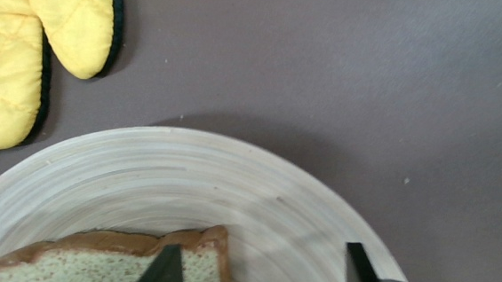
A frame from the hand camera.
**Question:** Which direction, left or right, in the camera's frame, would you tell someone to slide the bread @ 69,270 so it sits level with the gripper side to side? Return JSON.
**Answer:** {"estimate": "right"}

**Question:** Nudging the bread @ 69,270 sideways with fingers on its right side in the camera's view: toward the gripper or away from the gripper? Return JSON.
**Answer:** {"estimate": "away from the gripper"}

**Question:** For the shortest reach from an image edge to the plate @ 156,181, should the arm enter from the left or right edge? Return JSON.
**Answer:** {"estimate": "left"}

